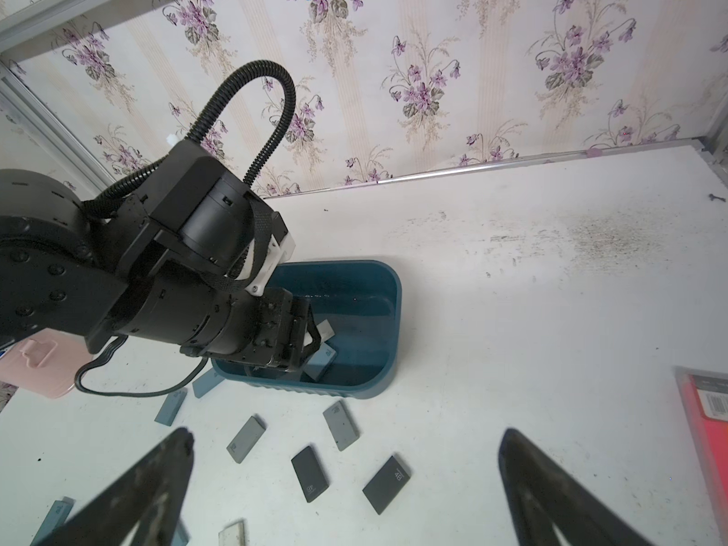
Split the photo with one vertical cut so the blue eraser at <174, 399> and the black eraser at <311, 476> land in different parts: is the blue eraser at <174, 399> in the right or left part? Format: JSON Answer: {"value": "left"}
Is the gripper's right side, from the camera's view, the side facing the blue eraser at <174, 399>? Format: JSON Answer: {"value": "no"}
